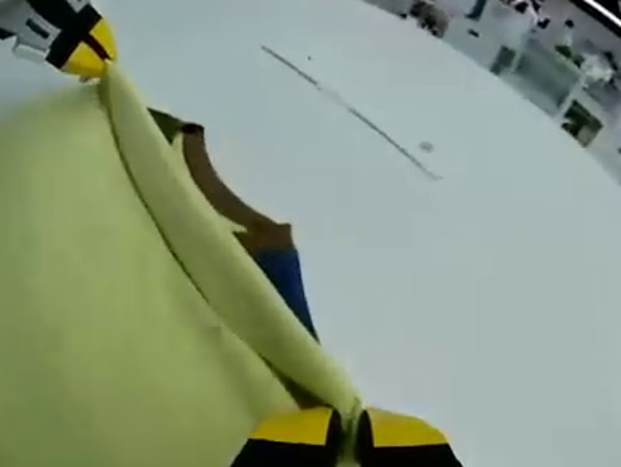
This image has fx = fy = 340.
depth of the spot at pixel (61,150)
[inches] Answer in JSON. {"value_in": 7.5}
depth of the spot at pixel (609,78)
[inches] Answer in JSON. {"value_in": 127.6}
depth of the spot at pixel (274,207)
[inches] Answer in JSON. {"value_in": 8.4}
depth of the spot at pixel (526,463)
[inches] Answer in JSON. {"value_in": 5.2}
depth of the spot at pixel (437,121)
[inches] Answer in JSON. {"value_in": 14.4}
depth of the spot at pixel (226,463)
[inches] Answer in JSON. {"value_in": 4.3}
